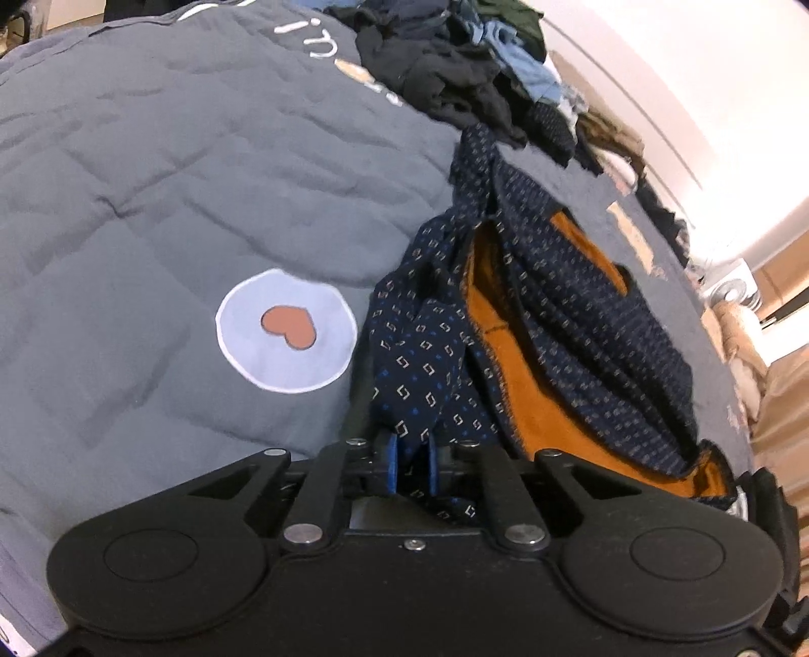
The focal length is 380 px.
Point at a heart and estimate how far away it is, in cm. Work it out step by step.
Location: (293, 322)
Edges: (268, 309), (316, 339)
Apparent span = √((316 − 268)² + (339 − 309)²) = 57 px
Real span ≈ 2.7 cm
Depth = focal length × real span / apparent span = 380 × 2.7 / 57 = 18.0 cm
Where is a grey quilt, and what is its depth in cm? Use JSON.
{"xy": [212, 190], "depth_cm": 18.4}
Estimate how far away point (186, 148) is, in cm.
18.6
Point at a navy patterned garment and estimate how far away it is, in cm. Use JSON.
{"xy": [602, 347], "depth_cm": 30.8}
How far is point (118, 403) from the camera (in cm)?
11.1
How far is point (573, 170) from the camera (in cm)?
77.0
